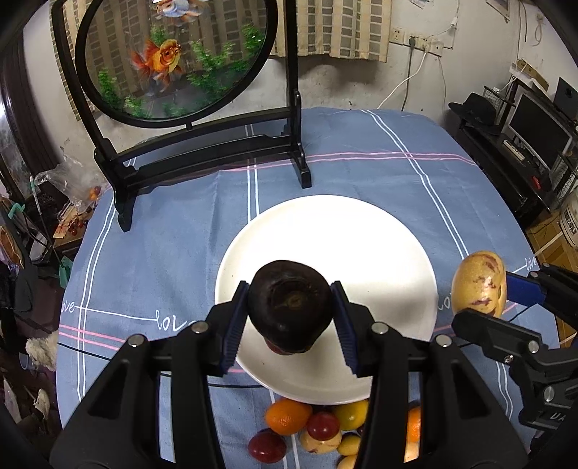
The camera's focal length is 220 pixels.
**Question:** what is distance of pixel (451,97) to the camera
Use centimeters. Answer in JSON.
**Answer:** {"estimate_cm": 83.2}

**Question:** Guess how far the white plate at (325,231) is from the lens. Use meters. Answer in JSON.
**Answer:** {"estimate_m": 0.294}

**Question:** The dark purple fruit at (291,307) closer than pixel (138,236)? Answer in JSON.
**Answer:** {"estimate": true}

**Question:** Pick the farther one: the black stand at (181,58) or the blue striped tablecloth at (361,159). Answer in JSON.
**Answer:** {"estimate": "blue striped tablecloth"}

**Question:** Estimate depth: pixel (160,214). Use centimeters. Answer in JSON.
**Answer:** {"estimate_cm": 33.4}

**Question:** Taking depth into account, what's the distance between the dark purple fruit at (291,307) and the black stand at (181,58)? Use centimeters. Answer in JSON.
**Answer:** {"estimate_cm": 32.6}

